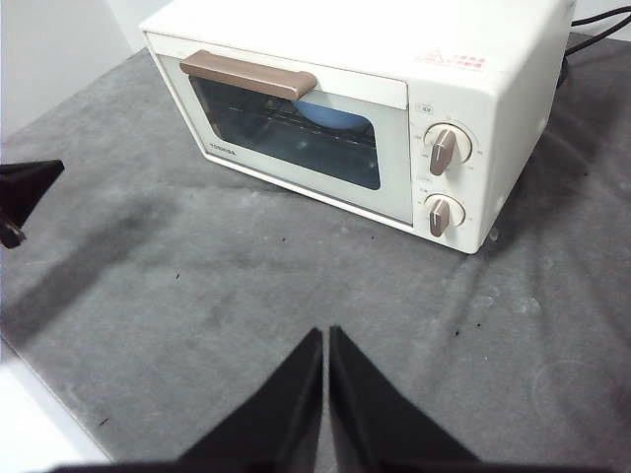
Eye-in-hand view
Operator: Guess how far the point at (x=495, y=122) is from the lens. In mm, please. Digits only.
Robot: 298
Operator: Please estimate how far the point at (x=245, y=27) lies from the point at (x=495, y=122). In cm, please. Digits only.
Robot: 23.3
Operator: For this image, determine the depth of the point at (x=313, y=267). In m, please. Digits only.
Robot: 0.468
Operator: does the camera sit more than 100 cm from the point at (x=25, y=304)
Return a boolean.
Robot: False
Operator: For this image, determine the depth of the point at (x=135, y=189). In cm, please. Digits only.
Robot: 60.1
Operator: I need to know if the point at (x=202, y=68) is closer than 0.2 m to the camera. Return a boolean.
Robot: False
